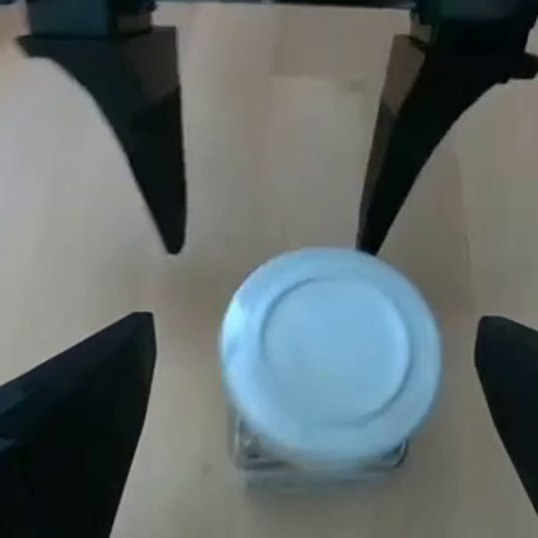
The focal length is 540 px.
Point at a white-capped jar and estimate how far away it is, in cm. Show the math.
Location: (332, 347)
Opposite edges: (223, 373), (439, 354)
Size in pixels = sqrt((439 - 223)^2 + (373 - 354)^2) = 217 px
Physical size ≈ 4.4 cm
Distance from the camera = focal length * physical size / size in pixels = 540 * 4.4 / 217 = 10.9 cm
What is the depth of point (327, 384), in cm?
10.6
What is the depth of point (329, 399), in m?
0.105
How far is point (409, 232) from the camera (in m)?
0.245
